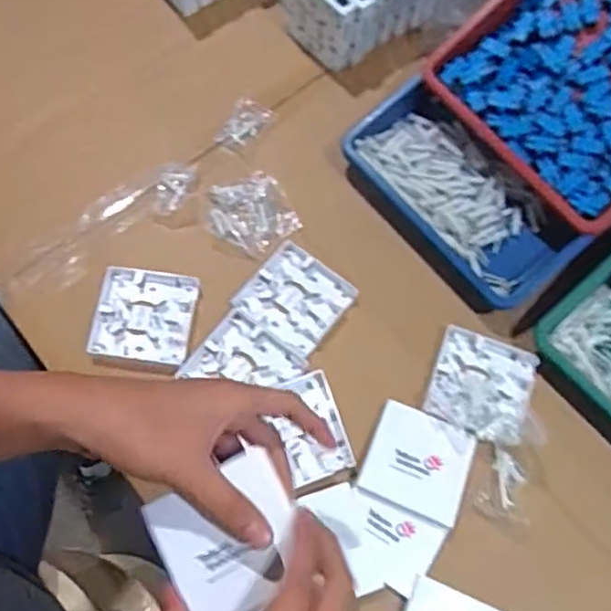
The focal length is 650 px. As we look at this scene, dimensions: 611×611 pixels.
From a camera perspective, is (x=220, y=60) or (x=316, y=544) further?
(x=220, y=60)

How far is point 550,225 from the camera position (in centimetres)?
64.4

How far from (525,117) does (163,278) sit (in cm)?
38.6

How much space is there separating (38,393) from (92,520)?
0.869 m

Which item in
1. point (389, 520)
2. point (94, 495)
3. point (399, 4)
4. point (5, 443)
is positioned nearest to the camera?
point (5, 443)

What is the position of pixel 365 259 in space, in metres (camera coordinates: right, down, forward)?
(0.060, -0.046, 0.649)

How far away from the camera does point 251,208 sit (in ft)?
2.120

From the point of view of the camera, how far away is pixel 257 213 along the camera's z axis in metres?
0.646

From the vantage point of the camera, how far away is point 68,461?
3.573 feet

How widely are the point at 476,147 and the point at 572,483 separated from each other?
0.338 m

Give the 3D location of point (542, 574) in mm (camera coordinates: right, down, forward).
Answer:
(198, 225, 548)

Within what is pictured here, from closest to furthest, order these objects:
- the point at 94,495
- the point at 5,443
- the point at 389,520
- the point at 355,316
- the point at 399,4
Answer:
the point at 5,443 → the point at 389,520 → the point at 355,316 → the point at 399,4 → the point at 94,495

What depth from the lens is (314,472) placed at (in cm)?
55.4

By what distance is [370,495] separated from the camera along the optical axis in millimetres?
550

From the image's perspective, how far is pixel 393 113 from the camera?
0.673 m

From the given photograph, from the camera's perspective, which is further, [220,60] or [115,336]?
[220,60]

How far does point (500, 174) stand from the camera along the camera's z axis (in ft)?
2.172

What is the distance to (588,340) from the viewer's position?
1.990 ft

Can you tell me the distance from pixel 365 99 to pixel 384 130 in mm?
71

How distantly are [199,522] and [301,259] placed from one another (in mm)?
296

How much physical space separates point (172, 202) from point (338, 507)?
33.2 centimetres

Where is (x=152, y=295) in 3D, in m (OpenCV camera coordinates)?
(-0.143, -0.009, 0.606)

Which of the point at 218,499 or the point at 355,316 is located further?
the point at 355,316
